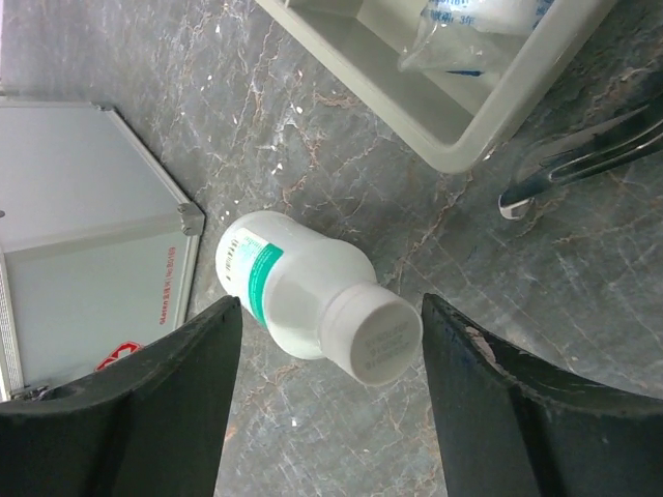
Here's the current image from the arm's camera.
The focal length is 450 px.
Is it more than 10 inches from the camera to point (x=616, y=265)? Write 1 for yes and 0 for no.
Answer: 0
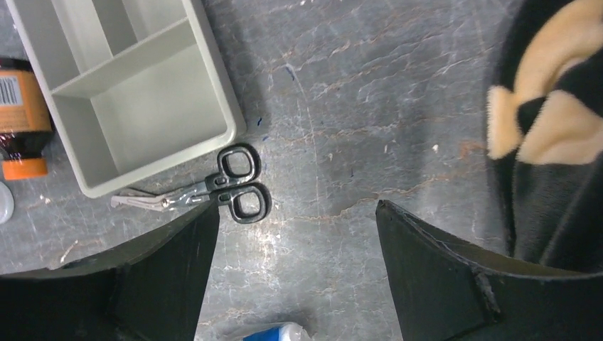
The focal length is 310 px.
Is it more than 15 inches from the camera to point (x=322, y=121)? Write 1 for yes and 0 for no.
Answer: 0
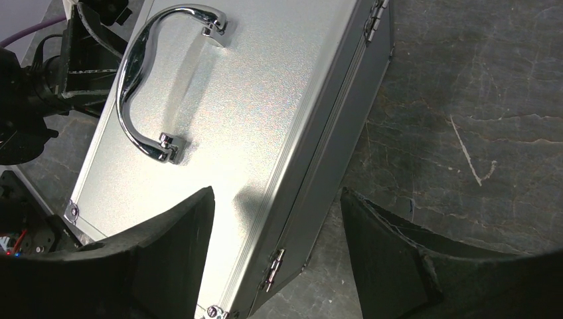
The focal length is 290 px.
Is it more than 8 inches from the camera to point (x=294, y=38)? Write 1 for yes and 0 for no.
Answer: 0
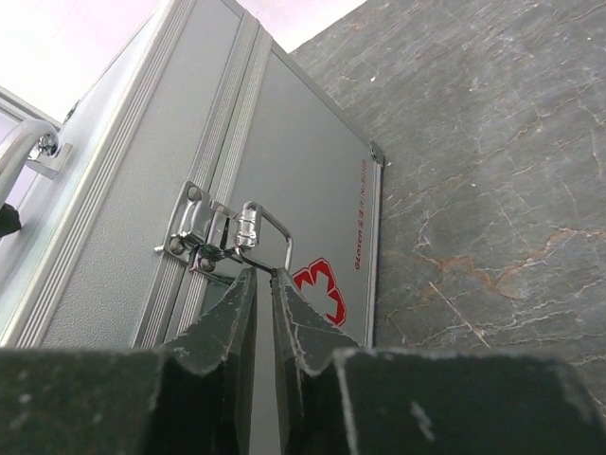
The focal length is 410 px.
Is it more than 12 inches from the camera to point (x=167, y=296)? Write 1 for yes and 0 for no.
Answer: 0
